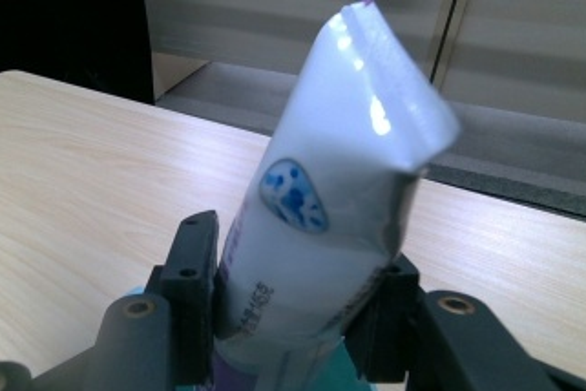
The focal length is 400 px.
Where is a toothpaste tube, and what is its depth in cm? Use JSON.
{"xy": [367, 125], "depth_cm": 5.8}
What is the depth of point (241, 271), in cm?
8.0
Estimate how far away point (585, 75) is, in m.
1.081
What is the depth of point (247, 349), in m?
0.087
